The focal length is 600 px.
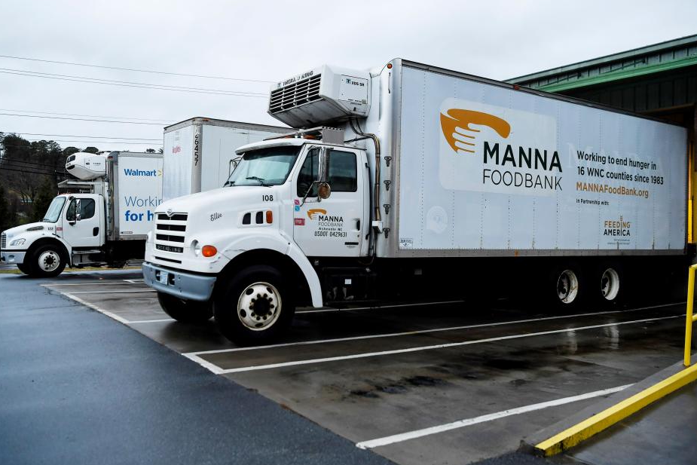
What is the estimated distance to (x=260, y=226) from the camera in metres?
7.96

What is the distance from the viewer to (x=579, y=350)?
821 centimetres

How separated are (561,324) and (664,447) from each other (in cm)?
633

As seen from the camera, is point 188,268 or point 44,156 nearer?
point 188,268

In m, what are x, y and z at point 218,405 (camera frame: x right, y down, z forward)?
(-1.15, 1.53, 5.29)

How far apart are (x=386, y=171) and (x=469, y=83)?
7.70 feet

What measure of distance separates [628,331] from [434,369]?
4.81 metres

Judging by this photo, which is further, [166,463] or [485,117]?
[485,117]

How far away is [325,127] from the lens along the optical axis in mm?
8802

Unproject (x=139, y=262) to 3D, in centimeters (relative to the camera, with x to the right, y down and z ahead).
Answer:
(-901, 129, 2570)

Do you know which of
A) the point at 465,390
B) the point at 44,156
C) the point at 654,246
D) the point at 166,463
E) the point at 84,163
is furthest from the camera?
the point at 44,156

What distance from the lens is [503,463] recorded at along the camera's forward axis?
4.14 meters

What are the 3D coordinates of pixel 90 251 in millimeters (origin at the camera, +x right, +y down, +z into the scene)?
(-7866, 573, 18234)

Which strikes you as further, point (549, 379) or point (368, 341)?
point (368, 341)

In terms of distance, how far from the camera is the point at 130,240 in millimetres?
18519

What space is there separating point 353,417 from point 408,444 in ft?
2.30

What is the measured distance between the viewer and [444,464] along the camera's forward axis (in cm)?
413

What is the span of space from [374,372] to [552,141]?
6.55 metres

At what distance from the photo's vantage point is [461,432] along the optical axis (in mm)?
4767

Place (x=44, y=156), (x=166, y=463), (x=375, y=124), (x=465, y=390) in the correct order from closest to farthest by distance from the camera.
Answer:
1. (x=166, y=463)
2. (x=465, y=390)
3. (x=375, y=124)
4. (x=44, y=156)

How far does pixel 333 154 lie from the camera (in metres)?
8.62

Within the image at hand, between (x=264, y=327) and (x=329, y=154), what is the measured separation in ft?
8.39

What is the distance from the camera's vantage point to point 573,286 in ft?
39.8
